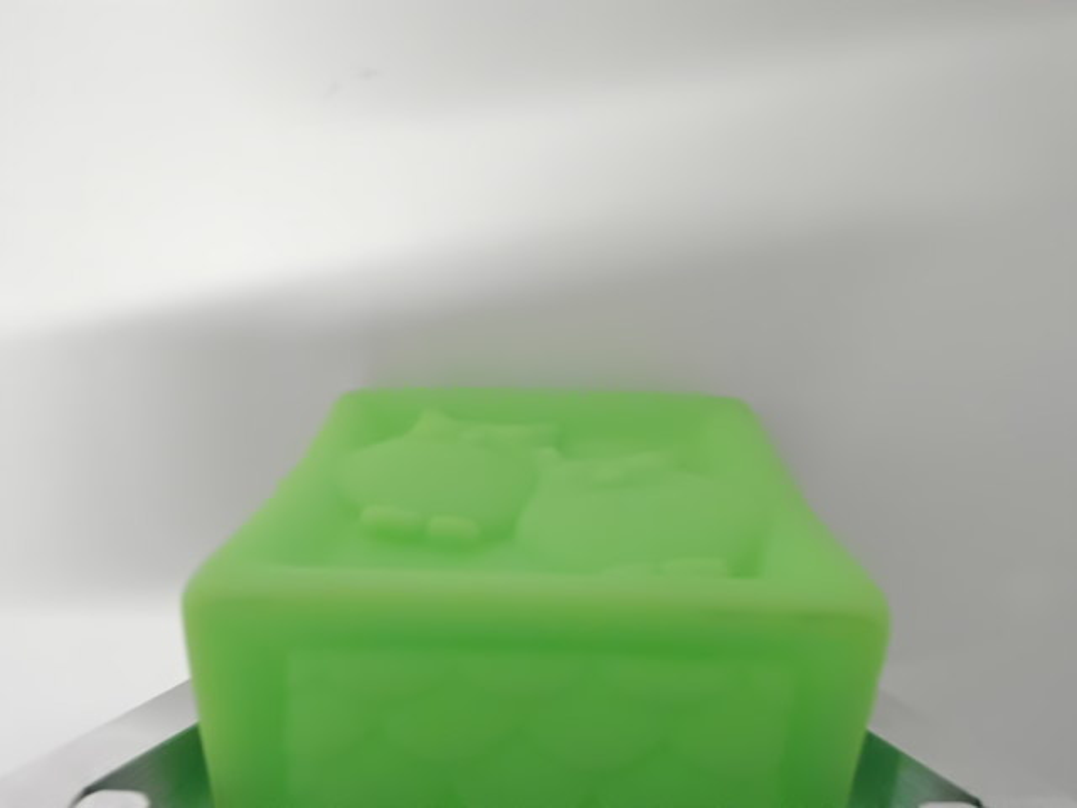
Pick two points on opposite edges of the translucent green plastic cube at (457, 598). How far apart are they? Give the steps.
True size: about 5.9 cm
Opposite edges: (185, 598), (880, 598)
Size in the image = 880 - 185 = 695 px
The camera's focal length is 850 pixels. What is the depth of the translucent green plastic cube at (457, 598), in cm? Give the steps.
Depth = focal length * true size / size in the image = 850 * 5.9 / 695 = 7.2 cm
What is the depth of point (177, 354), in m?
0.119
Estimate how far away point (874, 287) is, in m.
0.115
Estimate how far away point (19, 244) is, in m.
0.114
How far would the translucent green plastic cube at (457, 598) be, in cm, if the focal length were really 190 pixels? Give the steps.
Depth = focal length * true size / size in the image = 190 * 5.9 / 695 = 1.6 cm
